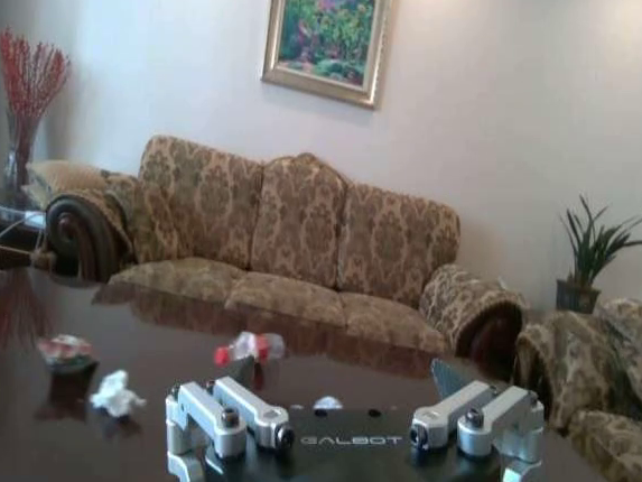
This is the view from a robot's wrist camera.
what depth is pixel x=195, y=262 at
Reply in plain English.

From the lens, pixel x=195, y=262 is about 2.024 meters away.

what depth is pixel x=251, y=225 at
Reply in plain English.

From the lens, pixel x=251, y=225 is about 2.290 meters away.

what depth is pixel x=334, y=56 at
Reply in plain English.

From the lens, pixel x=334, y=56 is about 2.561 meters away.

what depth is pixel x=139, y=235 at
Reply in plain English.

From the lens, pixel x=139, y=235 is about 1.817 meters away.

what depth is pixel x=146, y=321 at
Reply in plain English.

From the lens, pixel x=146, y=321 is about 1.061 meters away.

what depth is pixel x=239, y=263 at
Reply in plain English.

From the lens, pixel x=239, y=263 is about 2.240 meters away.

